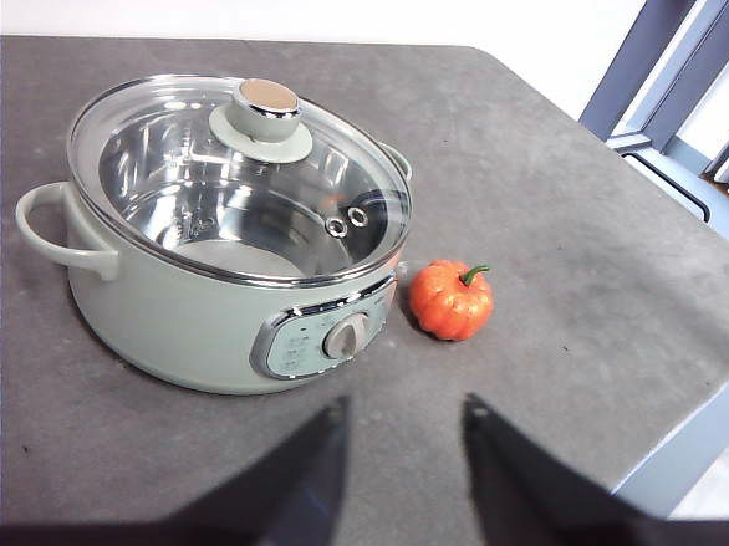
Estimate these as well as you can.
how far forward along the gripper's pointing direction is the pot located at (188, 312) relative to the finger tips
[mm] 214
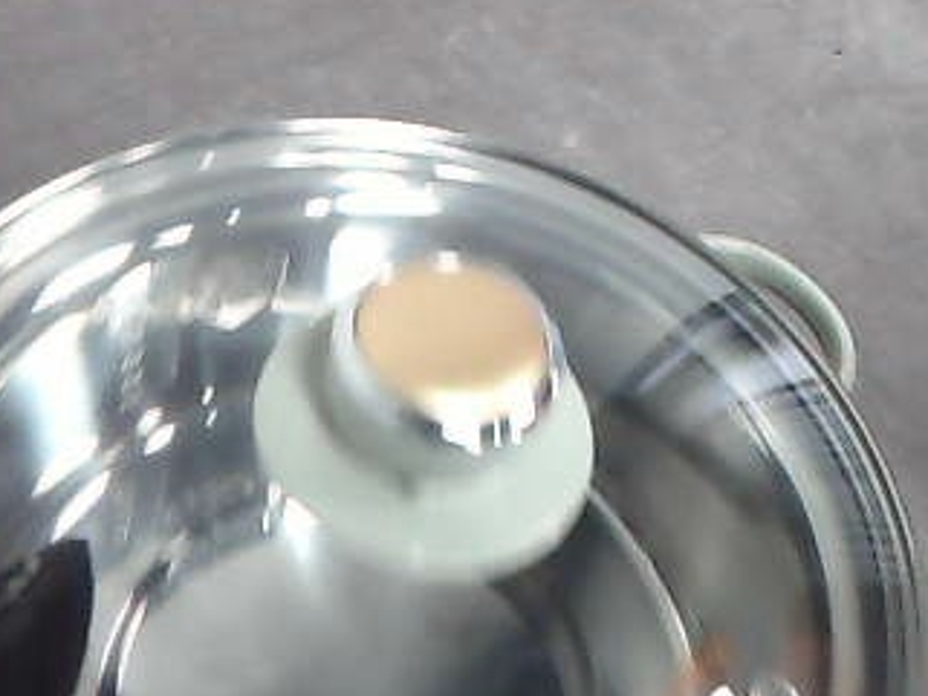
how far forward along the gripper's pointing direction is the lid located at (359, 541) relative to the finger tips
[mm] 110
